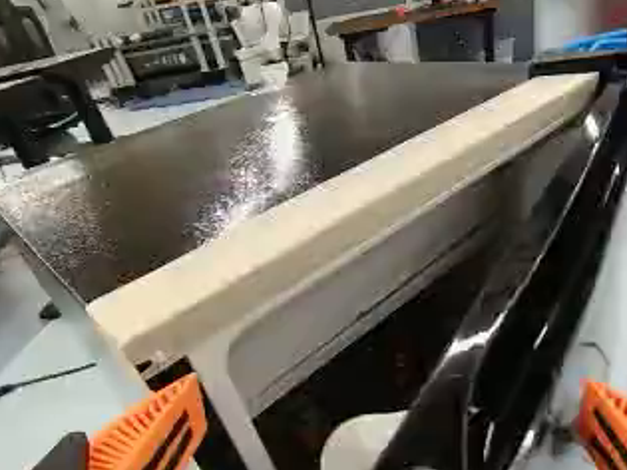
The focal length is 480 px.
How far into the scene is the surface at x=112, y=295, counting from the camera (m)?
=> 0.24 m
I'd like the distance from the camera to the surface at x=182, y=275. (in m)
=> 0.24 m
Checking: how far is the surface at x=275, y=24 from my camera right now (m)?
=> 2.87 m
